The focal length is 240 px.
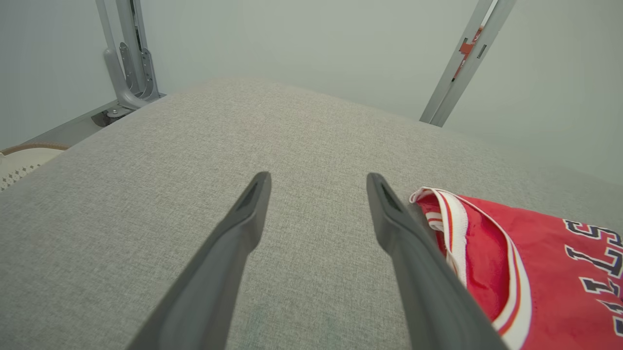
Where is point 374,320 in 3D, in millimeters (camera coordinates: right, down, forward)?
(44, 109, 163)

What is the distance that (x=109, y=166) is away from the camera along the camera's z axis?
0.740 feet

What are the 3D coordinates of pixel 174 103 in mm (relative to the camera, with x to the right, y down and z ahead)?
(-202, -93, 344)

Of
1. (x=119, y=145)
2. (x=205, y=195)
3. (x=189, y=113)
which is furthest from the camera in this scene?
(x=189, y=113)

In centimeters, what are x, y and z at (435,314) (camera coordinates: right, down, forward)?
(3.0, 3.6, 5.5)

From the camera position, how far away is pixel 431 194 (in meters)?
0.221

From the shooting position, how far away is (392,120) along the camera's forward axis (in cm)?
41.3

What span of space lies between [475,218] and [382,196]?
0.156 m

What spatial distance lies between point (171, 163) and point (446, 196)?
0.866 ft

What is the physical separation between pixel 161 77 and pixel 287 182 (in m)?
0.913

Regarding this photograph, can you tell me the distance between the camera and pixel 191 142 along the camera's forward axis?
0.270m

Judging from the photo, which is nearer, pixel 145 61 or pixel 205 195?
pixel 205 195

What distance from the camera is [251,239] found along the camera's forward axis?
7.9 centimetres

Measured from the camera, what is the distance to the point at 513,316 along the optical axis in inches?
5.62

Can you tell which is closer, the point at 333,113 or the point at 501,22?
the point at 333,113

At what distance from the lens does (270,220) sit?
205mm

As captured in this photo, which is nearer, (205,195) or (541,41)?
(205,195)

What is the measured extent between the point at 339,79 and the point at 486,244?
64.1cm

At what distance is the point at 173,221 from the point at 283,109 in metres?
0.227

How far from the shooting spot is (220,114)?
32.4 centimetres

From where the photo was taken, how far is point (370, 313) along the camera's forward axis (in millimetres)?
165

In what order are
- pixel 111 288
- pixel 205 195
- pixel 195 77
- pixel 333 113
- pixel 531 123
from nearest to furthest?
pixel 111 288 → pixel 205 195 → pixel 333 113 → pixel 531 123 → pixel 195 77

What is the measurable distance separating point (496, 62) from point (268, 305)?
77.3cm
